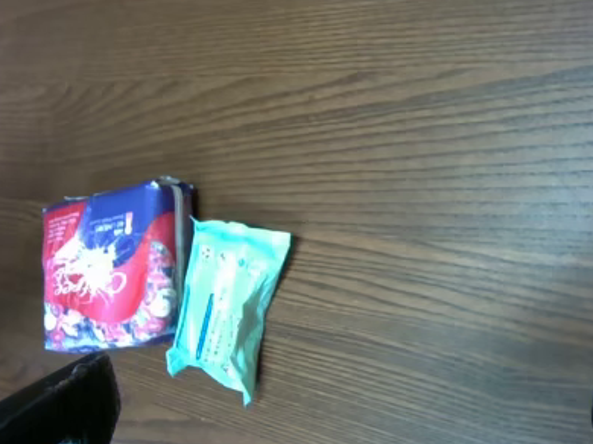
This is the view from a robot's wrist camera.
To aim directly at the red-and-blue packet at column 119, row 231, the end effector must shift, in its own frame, down.
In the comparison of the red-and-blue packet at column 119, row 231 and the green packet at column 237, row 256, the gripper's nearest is the green packet.
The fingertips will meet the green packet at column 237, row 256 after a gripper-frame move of 8.7 cm to the left, 12.0 cm down and 24.5 cm forward.
